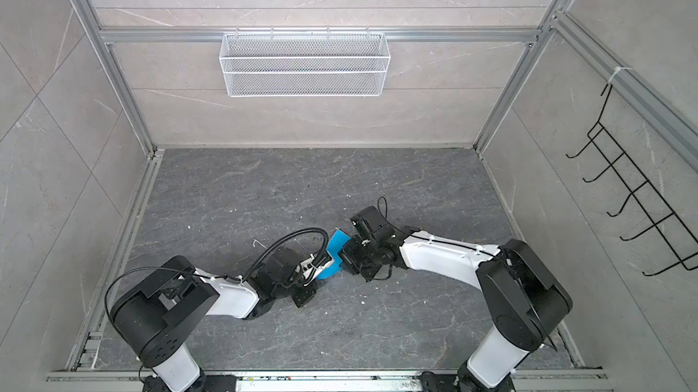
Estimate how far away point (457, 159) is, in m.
1.212
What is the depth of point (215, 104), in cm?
113.4
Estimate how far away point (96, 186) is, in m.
0.962
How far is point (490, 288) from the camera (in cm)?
48.2
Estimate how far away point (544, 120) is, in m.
0.972
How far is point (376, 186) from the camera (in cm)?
112.6
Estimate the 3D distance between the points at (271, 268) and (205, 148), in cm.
65.4
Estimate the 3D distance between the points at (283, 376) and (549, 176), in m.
0.874
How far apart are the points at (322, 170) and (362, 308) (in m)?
0.469
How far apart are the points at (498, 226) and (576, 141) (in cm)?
30.6
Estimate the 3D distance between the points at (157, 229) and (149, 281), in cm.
56.9
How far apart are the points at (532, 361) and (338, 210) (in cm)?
59.2
